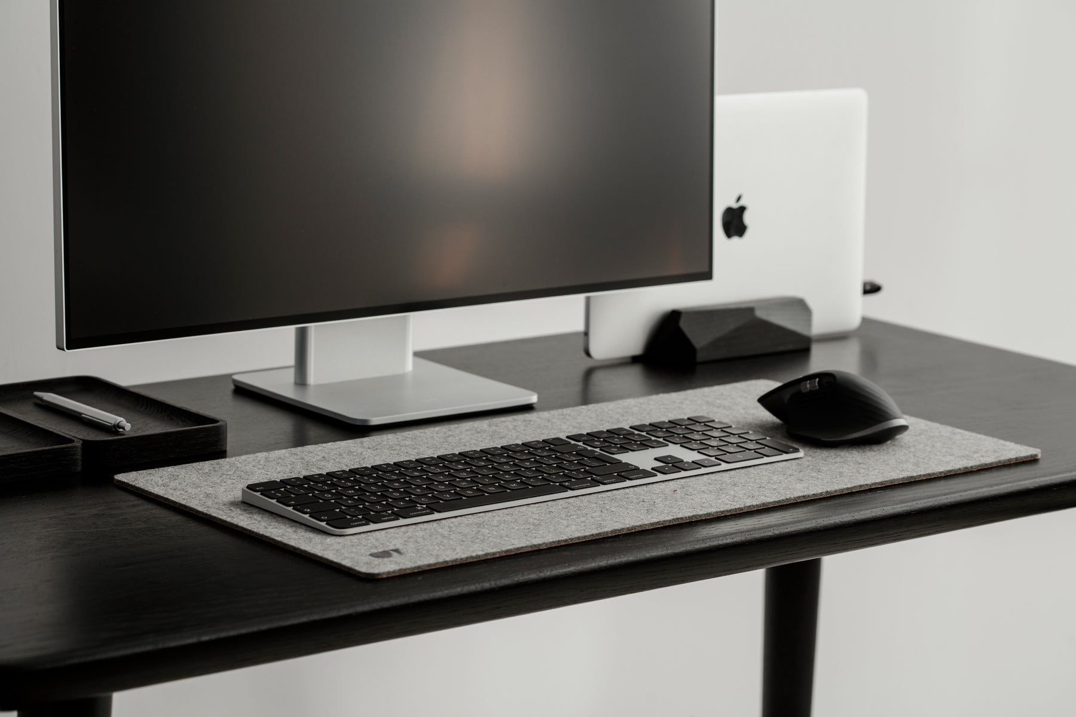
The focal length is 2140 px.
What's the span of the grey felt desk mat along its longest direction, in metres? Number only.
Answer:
0.65
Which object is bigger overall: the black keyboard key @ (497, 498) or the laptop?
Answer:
laptop
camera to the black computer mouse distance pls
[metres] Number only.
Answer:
1.63
